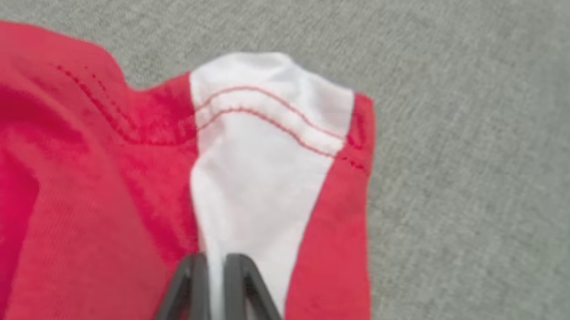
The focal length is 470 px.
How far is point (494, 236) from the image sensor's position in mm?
125

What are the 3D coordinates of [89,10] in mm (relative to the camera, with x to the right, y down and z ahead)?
(-59, -45, 144)

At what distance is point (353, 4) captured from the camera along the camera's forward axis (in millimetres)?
169

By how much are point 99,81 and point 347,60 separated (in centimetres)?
7.4

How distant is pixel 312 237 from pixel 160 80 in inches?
2.39

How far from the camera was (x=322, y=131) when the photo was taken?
0.410ft

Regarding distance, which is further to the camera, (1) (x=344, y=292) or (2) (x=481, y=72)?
(2) (x=481, y=72)

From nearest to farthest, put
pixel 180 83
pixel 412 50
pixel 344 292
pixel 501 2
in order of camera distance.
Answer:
pixel 344 292
pixel 180 83
pixel 412 50
pixel 501 2

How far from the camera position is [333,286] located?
0.345 ft

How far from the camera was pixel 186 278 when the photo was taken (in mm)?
91

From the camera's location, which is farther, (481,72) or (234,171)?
(481,72)

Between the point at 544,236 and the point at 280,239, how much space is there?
0.234 feet

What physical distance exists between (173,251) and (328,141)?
0.049 meters

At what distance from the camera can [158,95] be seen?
124 millimetres

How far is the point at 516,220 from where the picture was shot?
0.129 metres

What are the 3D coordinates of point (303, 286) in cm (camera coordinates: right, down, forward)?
(0.4, 2.8, 10.3)

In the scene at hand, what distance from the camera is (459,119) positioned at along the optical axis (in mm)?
147

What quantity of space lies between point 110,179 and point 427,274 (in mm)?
77

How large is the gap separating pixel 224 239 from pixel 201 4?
0.084 meters

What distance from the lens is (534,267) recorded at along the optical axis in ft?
0.400

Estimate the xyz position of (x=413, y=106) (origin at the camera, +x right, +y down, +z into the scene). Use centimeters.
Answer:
(3.7, -1.5, 14.6)

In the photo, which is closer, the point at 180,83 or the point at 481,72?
the point at 180,83

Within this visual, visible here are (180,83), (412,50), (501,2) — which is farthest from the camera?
(501,2)
